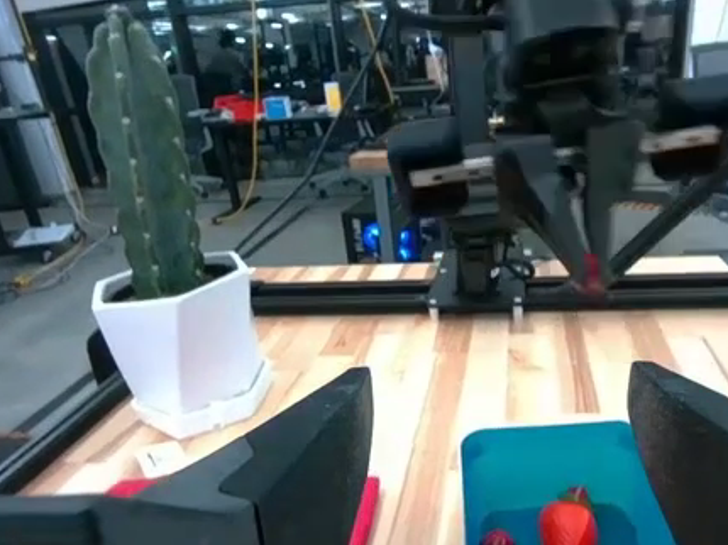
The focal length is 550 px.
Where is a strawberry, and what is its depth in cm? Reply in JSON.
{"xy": [566, 528], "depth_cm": 35.2}
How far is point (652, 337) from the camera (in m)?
0.640
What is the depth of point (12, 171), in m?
3.598
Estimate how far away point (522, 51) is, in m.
0.278
